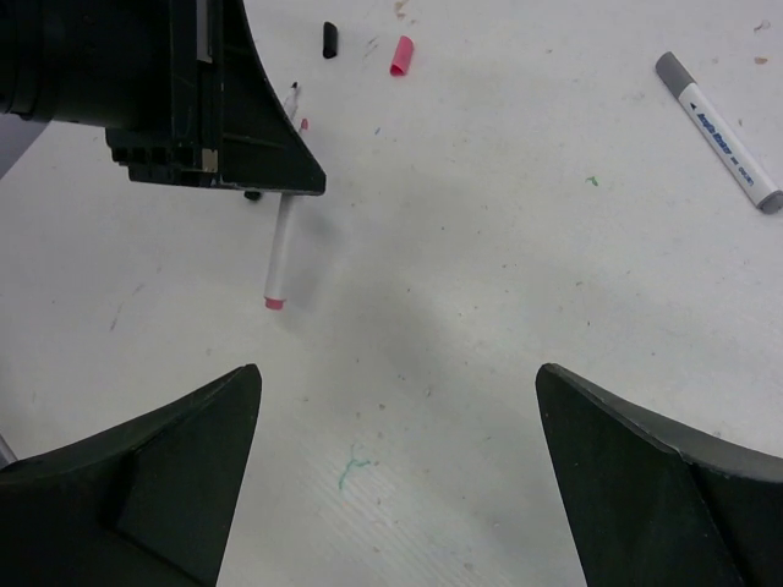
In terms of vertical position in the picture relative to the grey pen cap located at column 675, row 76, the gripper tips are further down.
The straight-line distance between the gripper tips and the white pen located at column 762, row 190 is 0.238 metres.
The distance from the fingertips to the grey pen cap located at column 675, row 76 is 0.279 metres.
